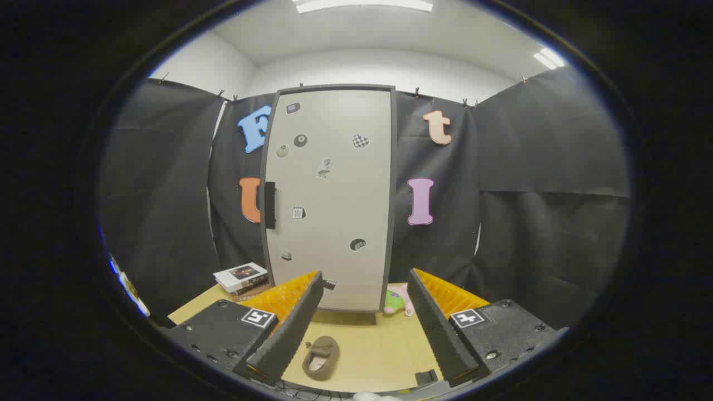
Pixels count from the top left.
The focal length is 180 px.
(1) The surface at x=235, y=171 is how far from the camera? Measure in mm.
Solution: Roughly 975 millimetres.
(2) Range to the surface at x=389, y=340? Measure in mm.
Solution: It's about 469 millimetres away.
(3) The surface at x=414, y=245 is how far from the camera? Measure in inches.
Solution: I'd estimate 44.6 inches.
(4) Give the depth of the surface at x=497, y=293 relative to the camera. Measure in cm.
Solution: That's 79.8 centimetres.
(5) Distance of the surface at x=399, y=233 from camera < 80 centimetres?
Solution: no
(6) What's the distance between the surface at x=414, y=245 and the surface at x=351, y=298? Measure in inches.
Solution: The distance is about 28.1 inches.
